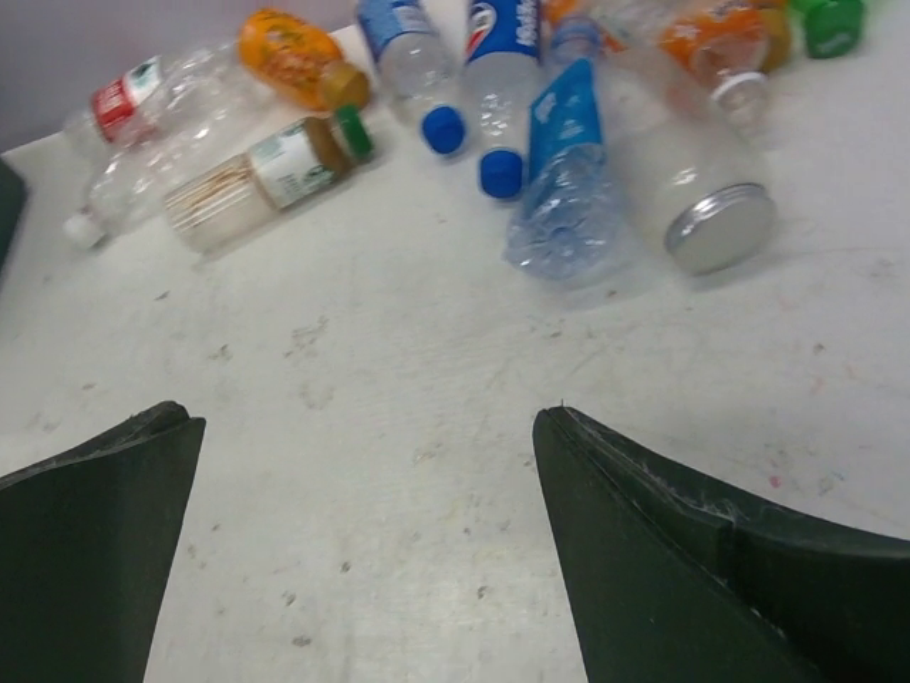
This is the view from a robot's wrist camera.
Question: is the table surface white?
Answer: yes, with some marks

Question: How far does the silver lid at (717, 228) lie from the point of view of this shot? Tell me briefly.
Answer: Around 12.3 inches.

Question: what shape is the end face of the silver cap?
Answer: round

Question: What's the remaining forward stroke to the blue-labelled bottle at (568, 171)? Tell me briefly.
Answer: Around 8.1 inches forward.

Question: Test item: indicate whether the silver lid at (717, 228) is located left or right of the gripper. Tell me briefly.
Answer: Right, as far as I can tell.

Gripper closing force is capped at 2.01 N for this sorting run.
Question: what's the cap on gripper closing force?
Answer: 2.01 N

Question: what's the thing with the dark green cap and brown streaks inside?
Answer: a bottle

